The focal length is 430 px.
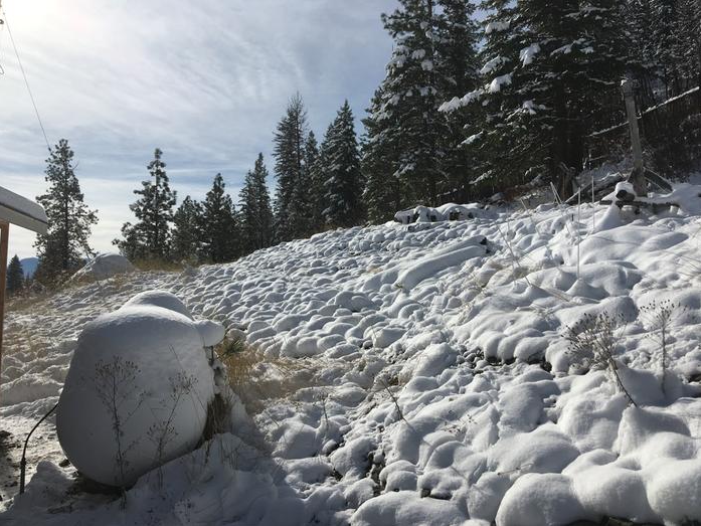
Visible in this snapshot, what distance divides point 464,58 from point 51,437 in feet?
64.2

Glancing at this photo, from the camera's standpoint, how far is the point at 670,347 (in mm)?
3126

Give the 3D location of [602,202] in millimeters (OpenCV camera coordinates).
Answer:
(3664, -876, 6192)

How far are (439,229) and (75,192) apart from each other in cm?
2970

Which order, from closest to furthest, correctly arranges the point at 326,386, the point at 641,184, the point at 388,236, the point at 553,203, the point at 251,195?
the point at 326,386
the point at 641,184
the point at 553,203
the point at 388,236
the point at 251,195

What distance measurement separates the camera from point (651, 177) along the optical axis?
20.7 feet

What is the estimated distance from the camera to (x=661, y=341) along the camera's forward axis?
128 inches

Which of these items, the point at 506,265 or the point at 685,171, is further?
the point at 685,171

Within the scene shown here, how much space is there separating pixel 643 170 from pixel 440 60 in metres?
13.8

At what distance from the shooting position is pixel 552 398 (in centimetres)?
324

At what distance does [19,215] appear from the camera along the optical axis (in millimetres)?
4948

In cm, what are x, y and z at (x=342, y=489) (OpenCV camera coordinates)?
(-6, 175, 329)

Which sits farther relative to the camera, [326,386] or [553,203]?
[553,203]

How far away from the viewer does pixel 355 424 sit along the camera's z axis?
404 centimetres

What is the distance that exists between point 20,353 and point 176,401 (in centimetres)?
615

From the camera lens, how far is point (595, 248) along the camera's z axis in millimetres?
4961

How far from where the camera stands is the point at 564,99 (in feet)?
36.6

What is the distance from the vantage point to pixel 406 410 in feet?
12.6

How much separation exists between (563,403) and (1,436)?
609 centimetres

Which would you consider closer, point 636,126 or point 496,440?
point 496,440

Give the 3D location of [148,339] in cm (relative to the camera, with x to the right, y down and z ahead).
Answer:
(-185, 70, 389)

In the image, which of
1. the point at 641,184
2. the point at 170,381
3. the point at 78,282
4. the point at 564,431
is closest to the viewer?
the point at 564,431

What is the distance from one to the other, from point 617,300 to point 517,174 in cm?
917
